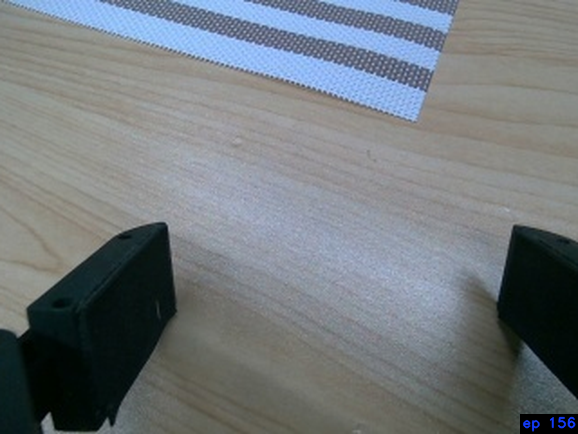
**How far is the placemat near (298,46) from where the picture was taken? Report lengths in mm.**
147 mm.

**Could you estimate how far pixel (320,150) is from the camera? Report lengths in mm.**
124 mm.

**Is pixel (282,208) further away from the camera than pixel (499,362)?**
Yes.

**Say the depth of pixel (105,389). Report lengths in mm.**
64 mm.

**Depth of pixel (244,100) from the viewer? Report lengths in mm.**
135 mm.

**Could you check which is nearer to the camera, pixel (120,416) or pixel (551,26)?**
Pixel (120,416).

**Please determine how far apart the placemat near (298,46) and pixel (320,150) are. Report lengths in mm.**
50 mm.

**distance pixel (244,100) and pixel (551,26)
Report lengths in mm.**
124 mm.

